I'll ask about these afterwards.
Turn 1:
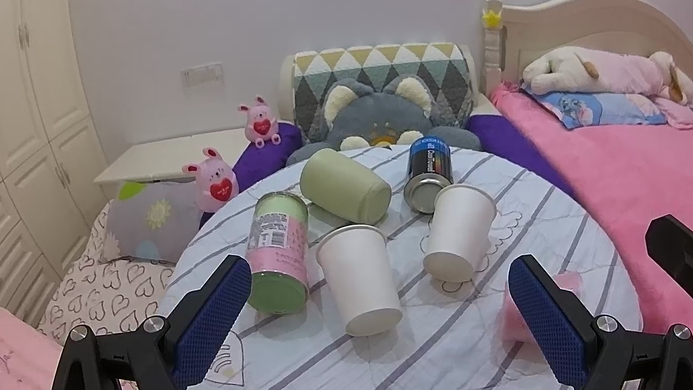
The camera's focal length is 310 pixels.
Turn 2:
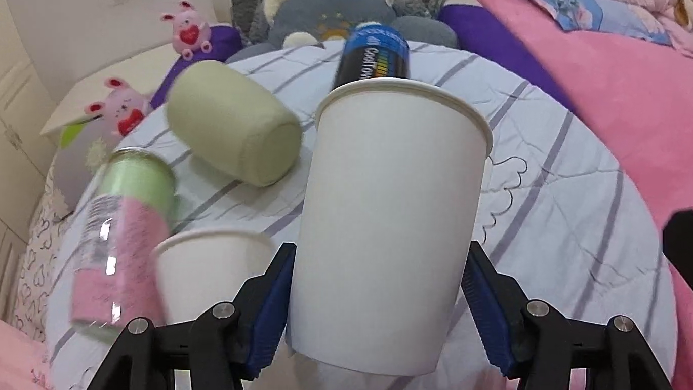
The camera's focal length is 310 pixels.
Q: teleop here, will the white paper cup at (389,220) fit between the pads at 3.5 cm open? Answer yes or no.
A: No
